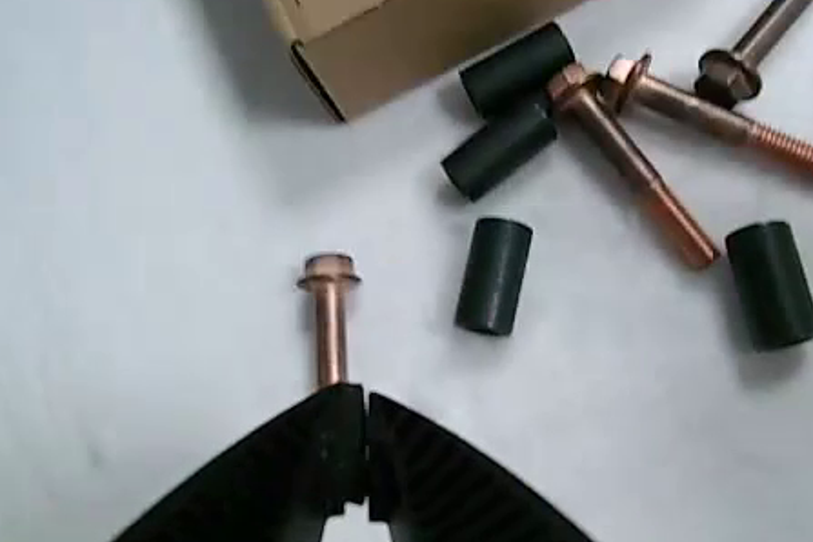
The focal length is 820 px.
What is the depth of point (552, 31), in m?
0.255
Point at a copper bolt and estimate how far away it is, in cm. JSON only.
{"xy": [575, 97], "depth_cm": 25.2}
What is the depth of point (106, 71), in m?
0.311
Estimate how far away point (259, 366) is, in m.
0.264
